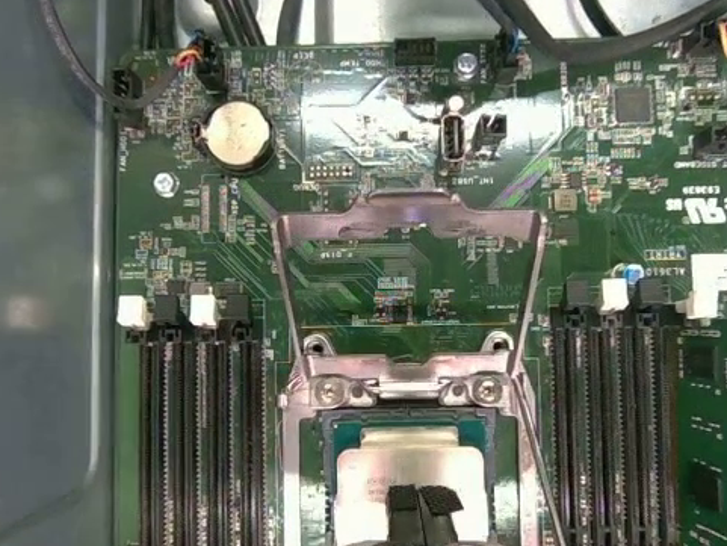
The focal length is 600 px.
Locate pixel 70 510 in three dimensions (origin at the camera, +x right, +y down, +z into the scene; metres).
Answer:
(-0.080, 0.065, 0.164)

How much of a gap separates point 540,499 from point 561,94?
12.4 centimetres

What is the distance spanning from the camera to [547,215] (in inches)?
7.19

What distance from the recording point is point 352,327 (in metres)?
0.183

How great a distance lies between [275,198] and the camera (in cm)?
18.8

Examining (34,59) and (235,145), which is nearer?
(34,59)

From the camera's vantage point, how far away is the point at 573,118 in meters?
0.185

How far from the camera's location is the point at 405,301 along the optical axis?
18.3 centimetres

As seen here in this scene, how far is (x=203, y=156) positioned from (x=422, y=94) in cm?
7.1

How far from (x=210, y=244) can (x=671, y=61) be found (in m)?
0.155

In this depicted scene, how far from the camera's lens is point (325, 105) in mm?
189

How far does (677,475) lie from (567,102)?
0.382 ft

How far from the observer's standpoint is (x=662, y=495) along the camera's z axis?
171 millimetres

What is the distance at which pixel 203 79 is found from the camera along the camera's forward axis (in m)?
0.183

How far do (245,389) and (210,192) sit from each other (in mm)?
62

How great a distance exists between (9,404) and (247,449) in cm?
6.5

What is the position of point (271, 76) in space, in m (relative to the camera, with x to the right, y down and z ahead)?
(-0.029, -0.062, 0.191)

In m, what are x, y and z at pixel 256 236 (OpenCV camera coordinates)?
(-0.033, -0.011, 0.187)

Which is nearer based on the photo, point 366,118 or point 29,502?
point 29,502

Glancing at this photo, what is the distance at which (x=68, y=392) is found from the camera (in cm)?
16.5

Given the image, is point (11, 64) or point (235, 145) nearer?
point (11, 64)
